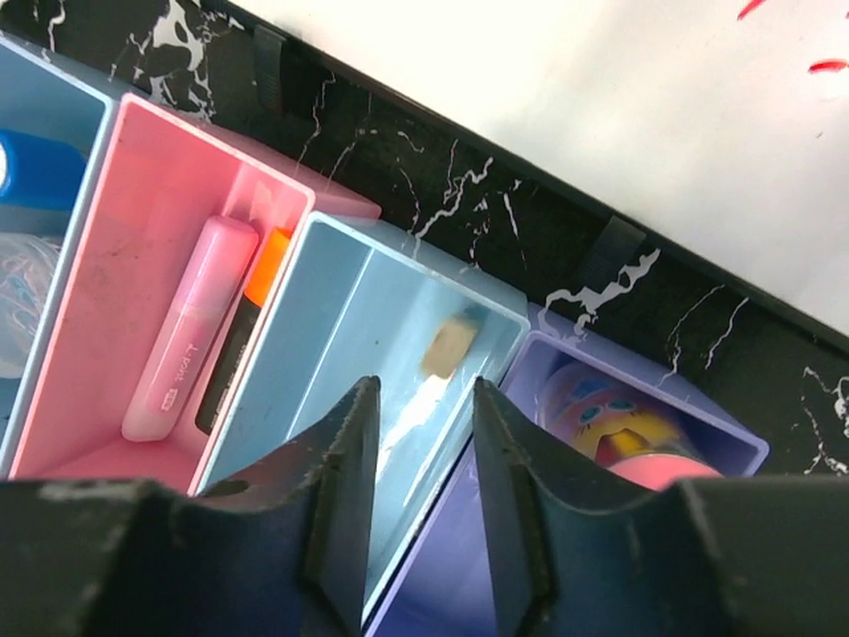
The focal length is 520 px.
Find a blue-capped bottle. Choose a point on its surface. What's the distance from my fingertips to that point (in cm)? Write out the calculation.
Where the fingertips would meet: pixel (423, 392), depth ≈ 14.9 cm
Blue-capped bottle: pixel (27, 166), depth ≈ 18.8 cm
Forward = object depth - fingertip depth = 18.8 - 14.9 = 3.9 cm
Right of the fingertips ≈ -14.6 cm
Down from the fingertips ≈ -7.7 cm
Total distance = √(forward² + right² + down²) = √(3.9² + (-14.6)² + (-7.7)²) = 17.0 cm
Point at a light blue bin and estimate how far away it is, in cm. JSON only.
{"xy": [332, 332], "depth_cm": 23.4}
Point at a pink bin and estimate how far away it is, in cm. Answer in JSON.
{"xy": [100, 279], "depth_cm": 19.2}
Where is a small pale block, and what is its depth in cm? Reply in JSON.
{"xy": [450, 345], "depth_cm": 16.9}
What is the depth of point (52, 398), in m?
0.200
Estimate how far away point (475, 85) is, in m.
0.174
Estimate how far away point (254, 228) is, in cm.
23.4
